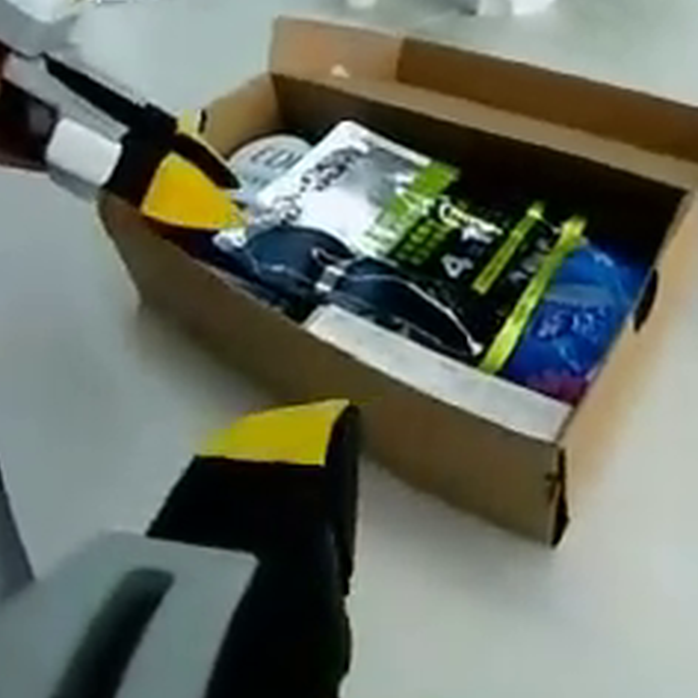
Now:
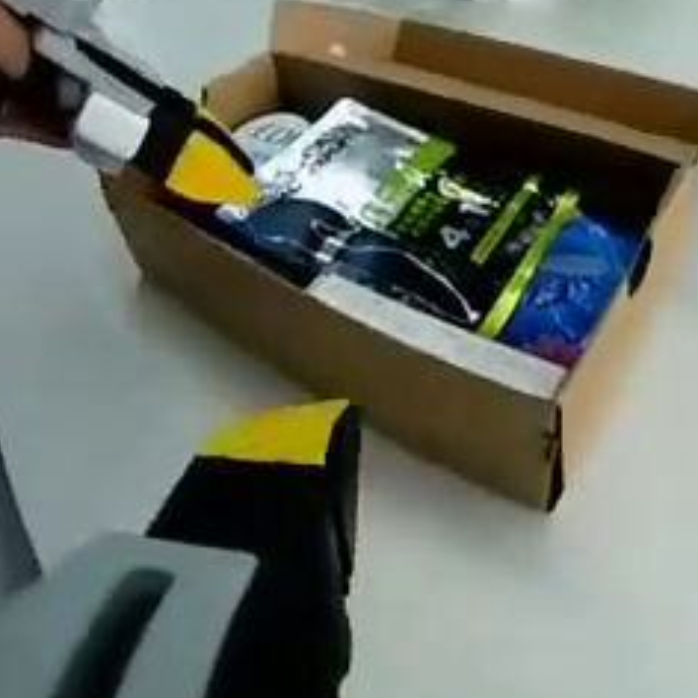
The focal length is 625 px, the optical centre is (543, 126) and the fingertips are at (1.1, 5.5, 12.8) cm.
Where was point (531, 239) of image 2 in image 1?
[536, 268]
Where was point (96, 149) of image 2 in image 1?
[67, 174]
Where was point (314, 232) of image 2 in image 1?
[315, 260]
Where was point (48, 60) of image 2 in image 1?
[17, 87]
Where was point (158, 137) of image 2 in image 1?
[131, 163]
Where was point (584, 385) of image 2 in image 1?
[588, 421]
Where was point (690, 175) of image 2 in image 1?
out of view
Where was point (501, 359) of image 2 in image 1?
[504, 396]
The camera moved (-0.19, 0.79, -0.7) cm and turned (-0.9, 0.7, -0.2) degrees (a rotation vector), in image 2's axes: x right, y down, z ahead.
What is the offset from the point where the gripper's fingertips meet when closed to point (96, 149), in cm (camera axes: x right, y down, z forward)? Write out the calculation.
Match in image 1: (67, 174)
Lens distortion: too large to triangulate
Depth ≈ 22.4 cm
Right of the camera ≈ -19.7 cm
Down from the camera ≈ 1.0 cm
Offset = (right, down, depth) - fingertips = (-19.7, 1.0, 22.4) - (1.1, 5.5, 12.8) = (-20.8, -4.5, 9.6) cm
Between the fingers? no
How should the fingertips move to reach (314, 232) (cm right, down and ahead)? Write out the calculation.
Match in image 1: (315, 260)
Lens distortion: too large to triangulate
Depth ≈ 28.6 cm
Right of the camera ≈ -11.1 cm
Down from the camera ≈ 5.1 cm
Offset = (right, down, depth) - fingertips = (-11.1, 5.1, 28.6) - (1.1, 5.5, 12.8) = (-12.2, -0.4, 15.8) cm
Between the fingers? no
